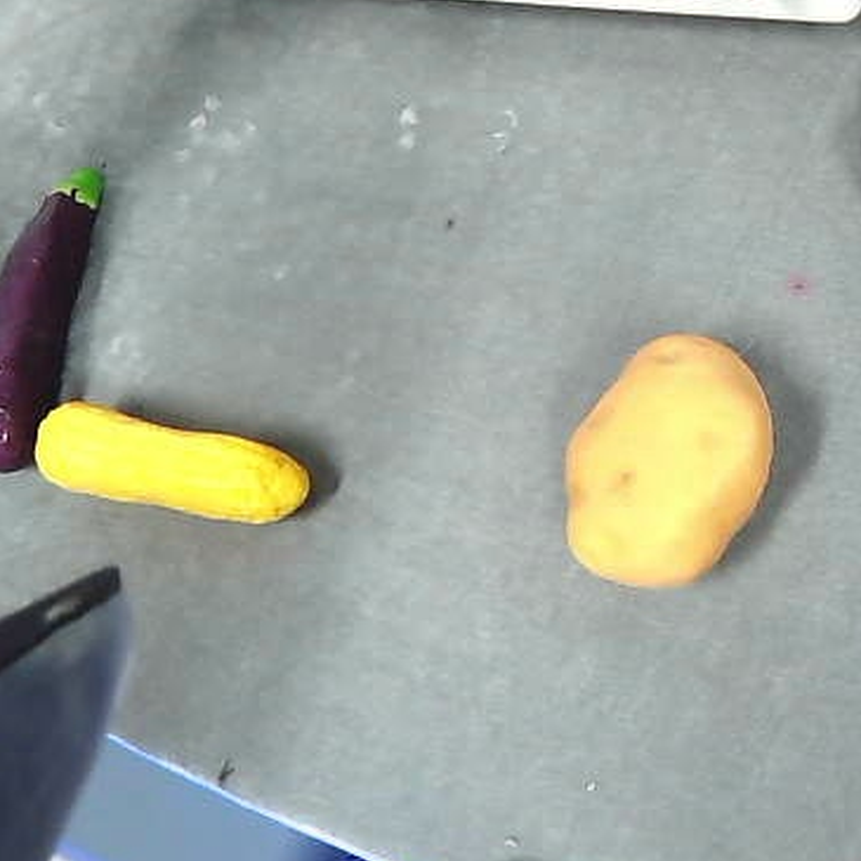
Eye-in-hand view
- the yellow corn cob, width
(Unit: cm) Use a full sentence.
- The width of the yellow corn cob is 3.5 cm.
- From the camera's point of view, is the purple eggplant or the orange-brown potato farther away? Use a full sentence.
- As for the orange-brown potato and the purple eggplant, the farther away is the purple eggplant.
